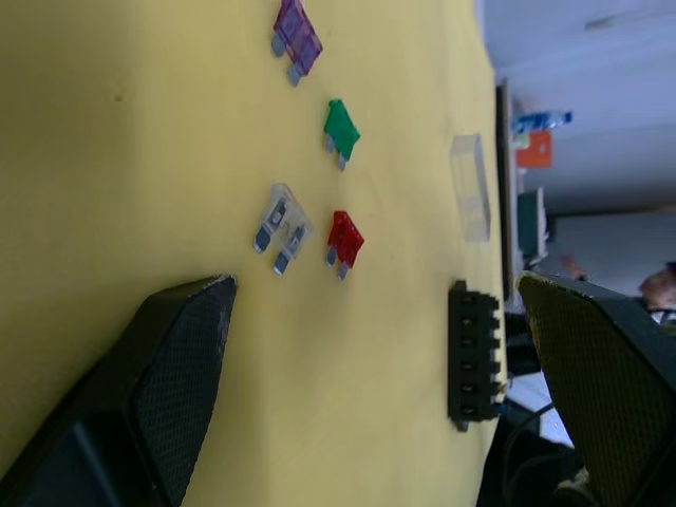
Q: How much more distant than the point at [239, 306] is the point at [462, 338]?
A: 19.8cm
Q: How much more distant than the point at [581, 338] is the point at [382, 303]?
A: 11.2cm
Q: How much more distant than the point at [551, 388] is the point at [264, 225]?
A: 2.5cm
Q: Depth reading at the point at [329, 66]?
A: 14.8cm
